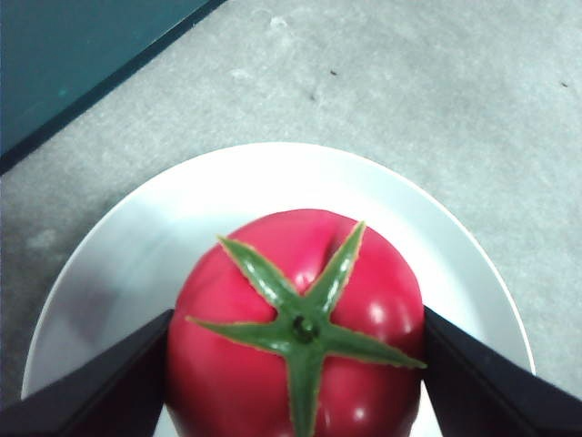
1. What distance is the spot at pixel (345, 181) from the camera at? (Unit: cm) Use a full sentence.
The spot at pixel (345, 181) appears at a camera distance of 19.8 cm.
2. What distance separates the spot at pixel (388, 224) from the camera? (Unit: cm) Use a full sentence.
The spot at pixel (388, 224) has a depth from the camera of 19.8 cm.
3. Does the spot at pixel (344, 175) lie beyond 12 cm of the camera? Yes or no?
yes
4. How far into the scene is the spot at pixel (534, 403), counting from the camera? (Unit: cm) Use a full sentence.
The estimated depth of the spot at pixel (534, 403) from the camera is 7.3 cm.
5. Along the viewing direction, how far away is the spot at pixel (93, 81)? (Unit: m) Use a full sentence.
The spot at pixel (93, 81) appears at a camera distance of 0.199 m.
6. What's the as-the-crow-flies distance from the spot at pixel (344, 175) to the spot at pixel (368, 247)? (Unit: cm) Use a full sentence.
The distance separating the spot at pixel (344, 175) and the spot at pixel (368, 247) is roughly 9.5 cm.
